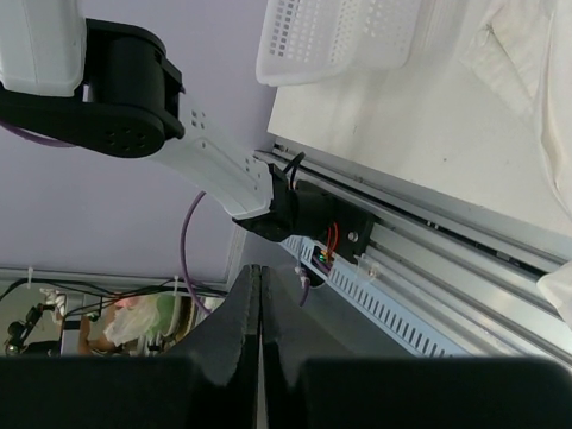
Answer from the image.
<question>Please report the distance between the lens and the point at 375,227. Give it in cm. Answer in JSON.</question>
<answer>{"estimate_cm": 58.3}</answer>
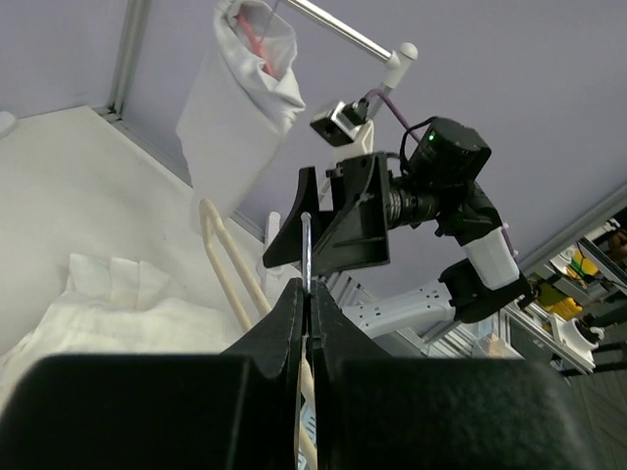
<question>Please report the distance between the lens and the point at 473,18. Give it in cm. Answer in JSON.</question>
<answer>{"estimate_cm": 63.2}</answer>
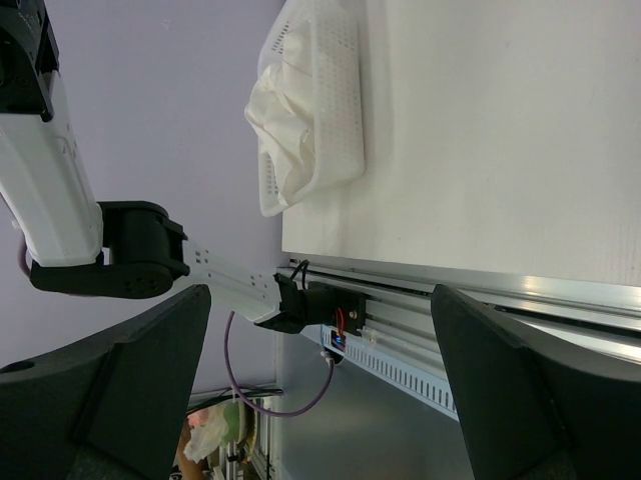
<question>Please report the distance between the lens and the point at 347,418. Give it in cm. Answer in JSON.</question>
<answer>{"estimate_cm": 65.9}</answer>
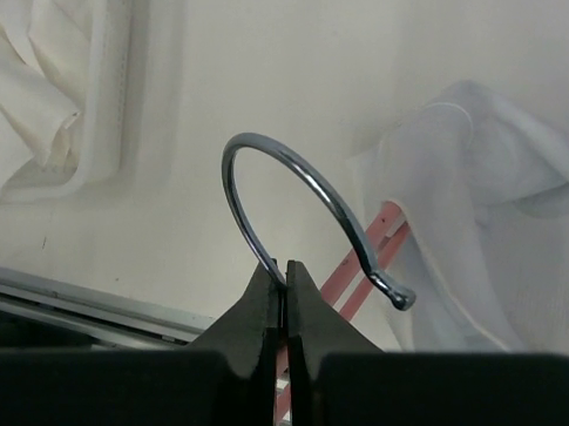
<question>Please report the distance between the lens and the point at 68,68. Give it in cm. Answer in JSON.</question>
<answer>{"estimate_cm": 46.2}</answer>
